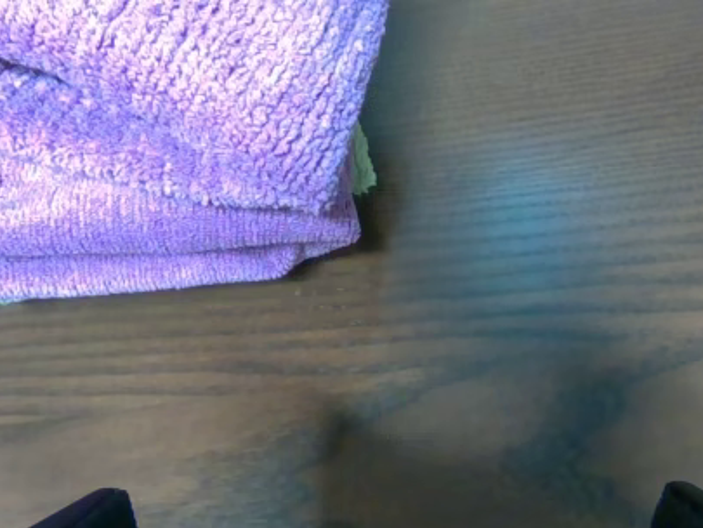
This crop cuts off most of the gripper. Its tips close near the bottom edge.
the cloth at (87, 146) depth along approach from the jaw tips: 67 mm.
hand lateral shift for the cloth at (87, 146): 70 mm left.
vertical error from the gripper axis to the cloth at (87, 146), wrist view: 49 mm up.
